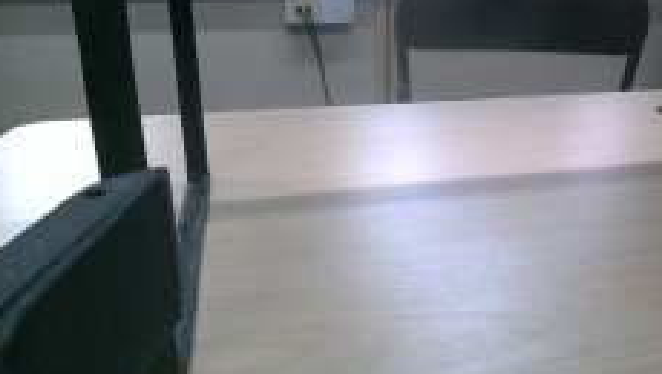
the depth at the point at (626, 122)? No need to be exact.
53 cm
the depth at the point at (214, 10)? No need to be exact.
151 cm
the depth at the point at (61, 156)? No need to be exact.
49 cm
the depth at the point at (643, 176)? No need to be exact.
40 cm
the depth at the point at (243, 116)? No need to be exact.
58 cm
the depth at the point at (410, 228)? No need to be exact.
35 cm
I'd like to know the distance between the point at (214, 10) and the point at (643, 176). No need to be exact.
128 cm
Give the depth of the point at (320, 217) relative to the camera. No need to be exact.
37 cm
